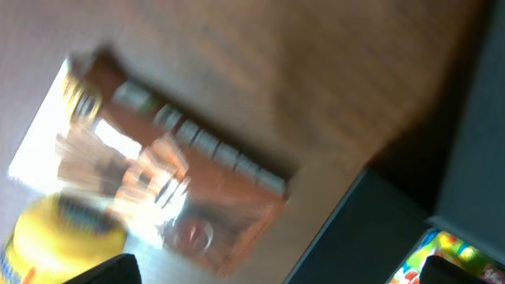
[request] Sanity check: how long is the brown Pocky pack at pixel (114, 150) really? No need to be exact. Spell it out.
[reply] fourteen centimetres
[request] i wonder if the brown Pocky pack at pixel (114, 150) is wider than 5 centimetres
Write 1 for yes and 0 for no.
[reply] 1
